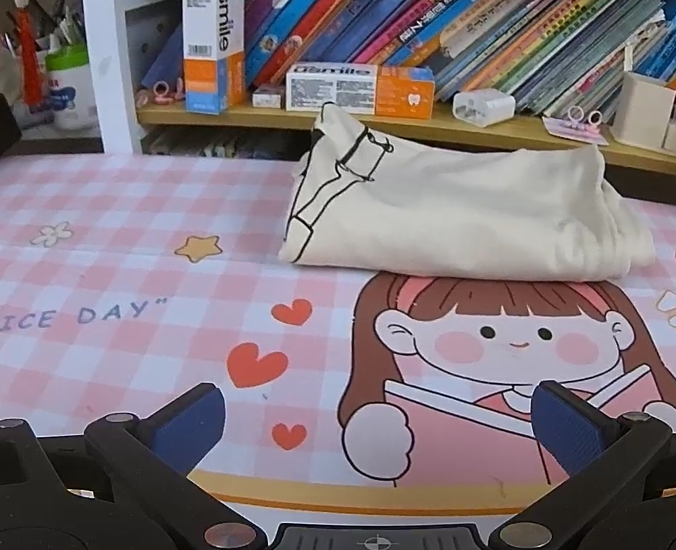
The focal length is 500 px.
Input: Depth to the point at column 434, row 455, please.
Output: around 22.1 cm
Input: Depth to the cream cotton garment at column 446, row 216, please.
Output: around 30.9 cm
Input: Depth to the point at column 325, row 45, please.
Output: around 48.9 cm
Input: Depth to the point at column 345, row 269, please.
Output: around 33.8 cm
